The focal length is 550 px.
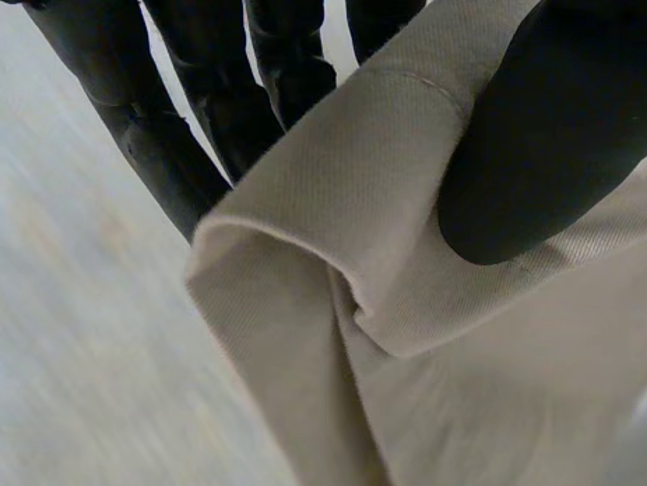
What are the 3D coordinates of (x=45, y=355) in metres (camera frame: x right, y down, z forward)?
(-0.243, 0.099, 0.492)

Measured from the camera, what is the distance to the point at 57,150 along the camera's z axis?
517mm

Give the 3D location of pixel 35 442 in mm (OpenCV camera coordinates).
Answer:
(-249, 173, 482)

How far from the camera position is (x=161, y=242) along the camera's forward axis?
0.521 metres

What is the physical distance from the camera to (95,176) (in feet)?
1.705

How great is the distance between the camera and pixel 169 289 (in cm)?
51.7

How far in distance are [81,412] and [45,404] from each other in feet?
0.101

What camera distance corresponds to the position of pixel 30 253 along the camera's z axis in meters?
0.502

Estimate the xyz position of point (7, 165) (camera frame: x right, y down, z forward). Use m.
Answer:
(-0.278, -0.068, 0.509)

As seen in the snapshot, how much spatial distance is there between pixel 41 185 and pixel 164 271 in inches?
5.16

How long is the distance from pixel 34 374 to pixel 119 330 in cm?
7.9

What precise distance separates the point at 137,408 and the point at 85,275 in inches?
5.04

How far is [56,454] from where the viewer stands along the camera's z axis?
1.584 feet

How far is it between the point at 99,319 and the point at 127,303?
2.7cm

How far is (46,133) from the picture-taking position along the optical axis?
0.518 meters

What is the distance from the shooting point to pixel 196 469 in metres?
0.498

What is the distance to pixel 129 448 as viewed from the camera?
49.2cm

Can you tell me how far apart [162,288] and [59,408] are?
0.136 m
